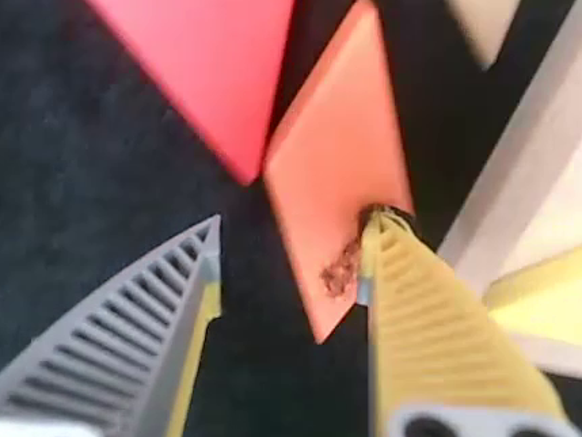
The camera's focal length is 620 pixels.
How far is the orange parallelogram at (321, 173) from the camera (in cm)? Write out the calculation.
Real size ≈ 2.7 cm
Edge pixels: (264, 183), (403, 159)
Size in pixels = √((403 - 264)² + (183 - 159)²) = 141 px
Depth = focal length · real size / size in pixels = 620 · 2.7 / 141 = 11.9 cm
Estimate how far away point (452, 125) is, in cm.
11.4
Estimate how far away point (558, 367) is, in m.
0.141
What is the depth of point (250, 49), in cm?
10.7
